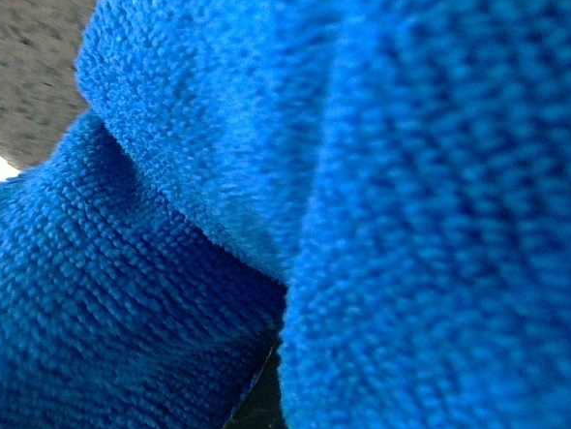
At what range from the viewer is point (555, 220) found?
0.128 feet

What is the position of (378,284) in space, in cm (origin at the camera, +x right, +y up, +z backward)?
(1.1, -0.8, -4.6)

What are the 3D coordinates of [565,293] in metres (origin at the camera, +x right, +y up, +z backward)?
(0.029, -0.008, -0.039)

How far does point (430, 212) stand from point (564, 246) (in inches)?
0.55

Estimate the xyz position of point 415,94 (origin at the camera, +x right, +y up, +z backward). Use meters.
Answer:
(0.013, 0.012, -0.039)

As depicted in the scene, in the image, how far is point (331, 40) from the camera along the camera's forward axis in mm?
46

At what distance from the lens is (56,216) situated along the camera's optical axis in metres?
0.061

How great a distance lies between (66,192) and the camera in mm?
62

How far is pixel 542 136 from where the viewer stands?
0.038 metres

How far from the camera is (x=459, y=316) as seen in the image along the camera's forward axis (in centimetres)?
4.2

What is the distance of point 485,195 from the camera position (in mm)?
40

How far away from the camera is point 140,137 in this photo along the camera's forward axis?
60mm

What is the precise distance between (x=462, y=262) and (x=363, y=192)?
0.013m

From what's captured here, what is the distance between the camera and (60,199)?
0.062 meters
